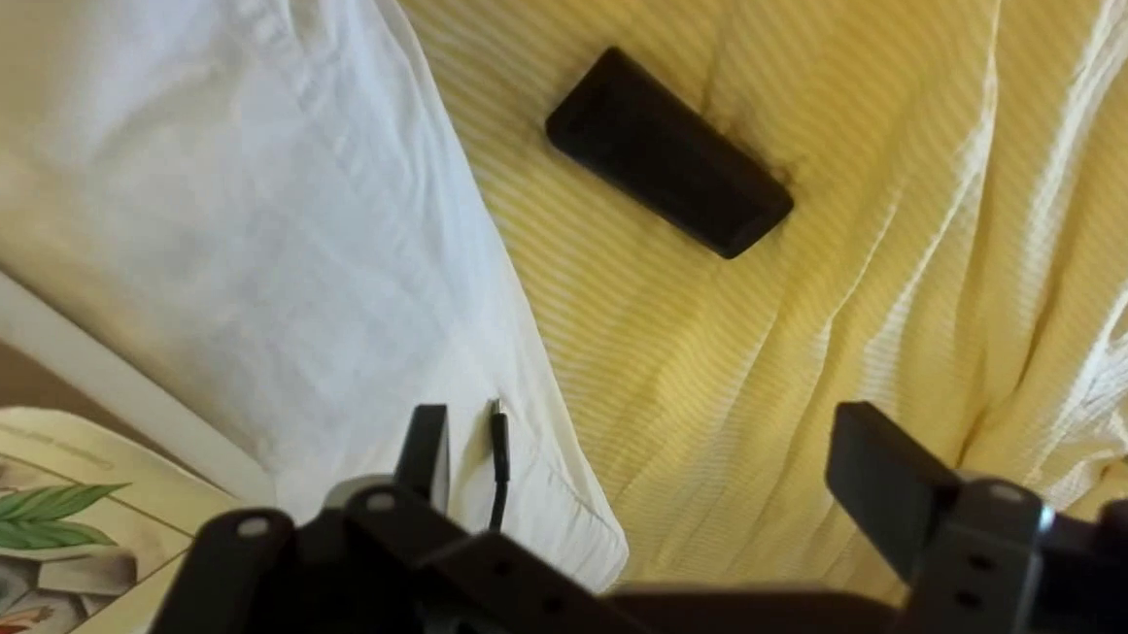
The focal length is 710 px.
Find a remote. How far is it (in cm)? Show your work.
Location: (669, 153)
Endpoints: (638, 202), (704, 122)
Span in pixels = √((704 − 638)² + (202 − 122)²) = 104 px
Real span ≈ 5.3 cm
Depth = focal length × real span ÷ span in pixels = 710 × 5.3 ÷ 104 = 36.2 cm
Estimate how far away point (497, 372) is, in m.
0.280
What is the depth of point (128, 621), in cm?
17.4
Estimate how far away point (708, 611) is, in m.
0.092
